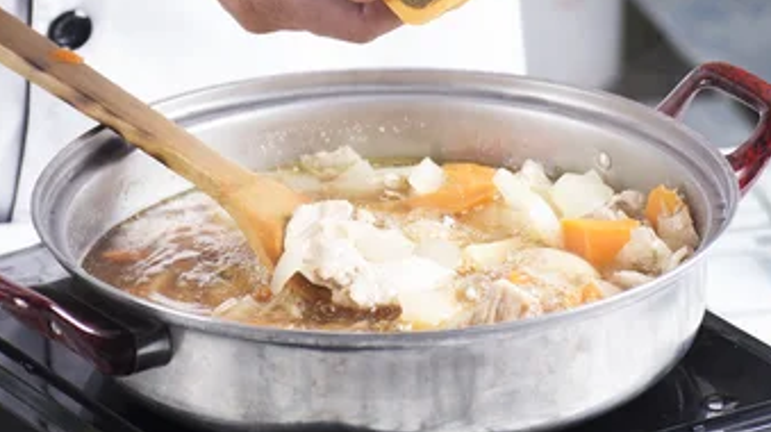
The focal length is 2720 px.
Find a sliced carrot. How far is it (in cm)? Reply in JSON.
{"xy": [460, 189], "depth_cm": 124.3}
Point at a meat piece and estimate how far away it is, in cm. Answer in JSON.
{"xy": [499, 301], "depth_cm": 111.0}
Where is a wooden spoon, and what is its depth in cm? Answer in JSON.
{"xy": [101, 103], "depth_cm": 120.0}
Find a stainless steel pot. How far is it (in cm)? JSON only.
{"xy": [392, 364], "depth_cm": 105.4}
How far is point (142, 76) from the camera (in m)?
1.557
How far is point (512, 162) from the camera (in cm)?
128.4
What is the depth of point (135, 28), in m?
1.550
